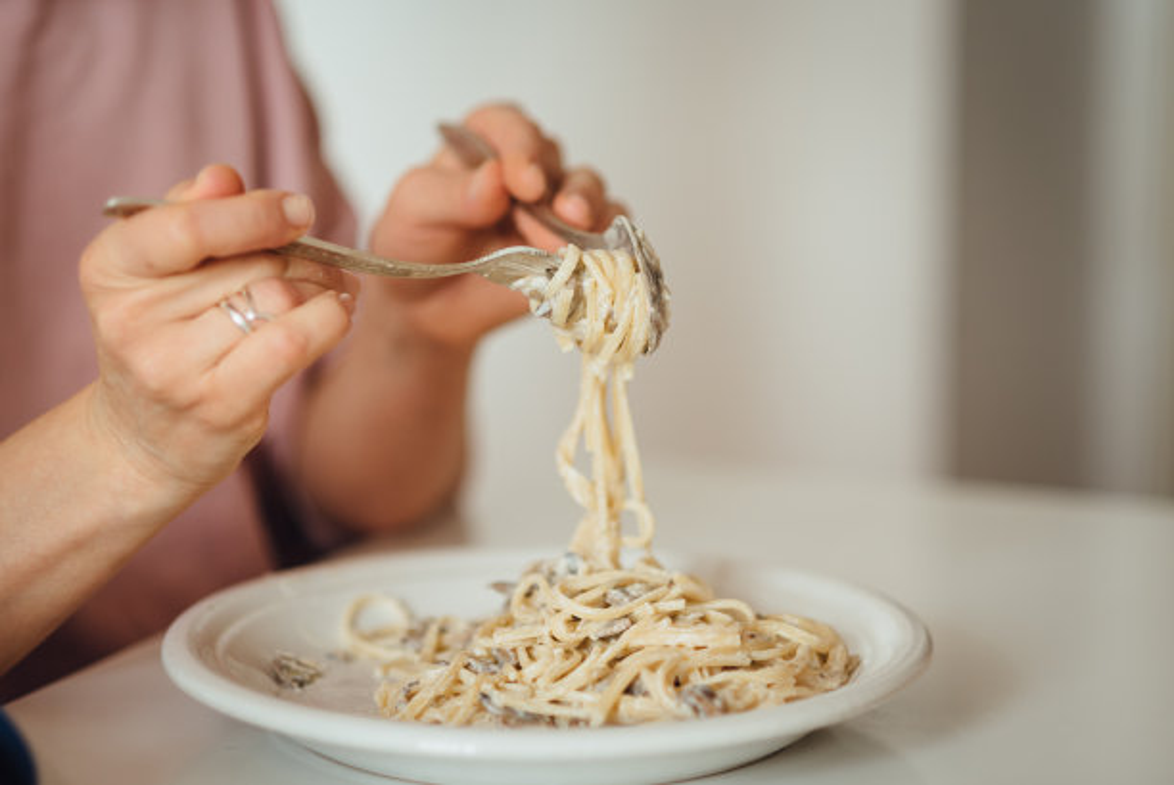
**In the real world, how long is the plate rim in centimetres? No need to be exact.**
25

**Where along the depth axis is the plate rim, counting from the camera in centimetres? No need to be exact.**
58

